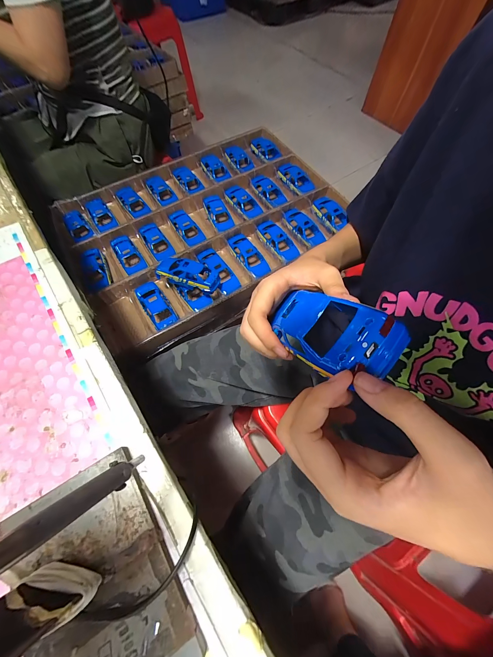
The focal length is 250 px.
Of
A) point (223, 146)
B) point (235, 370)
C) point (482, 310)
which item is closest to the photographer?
point (482, 310)

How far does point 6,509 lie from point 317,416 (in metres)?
0.263

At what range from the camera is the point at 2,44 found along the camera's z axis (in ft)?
1.543

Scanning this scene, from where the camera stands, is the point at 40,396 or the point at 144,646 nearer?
the point at 144,646

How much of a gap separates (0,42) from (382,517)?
87.4cm

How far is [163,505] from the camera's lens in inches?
8.26

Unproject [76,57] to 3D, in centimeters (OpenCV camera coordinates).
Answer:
(-37.7, -59.9, 55.9)

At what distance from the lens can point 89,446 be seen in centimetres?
22.6

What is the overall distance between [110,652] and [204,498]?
746 millimetres

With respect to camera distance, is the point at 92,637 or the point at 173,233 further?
the point at 173,233

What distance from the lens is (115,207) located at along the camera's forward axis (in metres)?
0.663

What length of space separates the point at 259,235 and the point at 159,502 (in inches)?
21.61

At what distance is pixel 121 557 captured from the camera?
18.6 cm

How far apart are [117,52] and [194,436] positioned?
1072mm

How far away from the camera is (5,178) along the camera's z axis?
14.53 inches

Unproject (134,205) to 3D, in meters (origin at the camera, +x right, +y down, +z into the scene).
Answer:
(-0.303, -0.332, 0.681)

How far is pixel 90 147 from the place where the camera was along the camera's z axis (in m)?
0.671

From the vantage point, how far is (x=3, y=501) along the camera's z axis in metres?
0.207

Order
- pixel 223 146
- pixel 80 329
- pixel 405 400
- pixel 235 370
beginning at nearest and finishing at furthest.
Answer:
pixel 405 400
pixel 80 329
pixel 235 370
pixel 223 146

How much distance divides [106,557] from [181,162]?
31.80 inches

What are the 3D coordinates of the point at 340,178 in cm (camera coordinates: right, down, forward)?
(54.9, -87.8, 148.1)

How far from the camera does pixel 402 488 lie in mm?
113

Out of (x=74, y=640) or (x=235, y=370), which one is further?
(x=235, y=370)
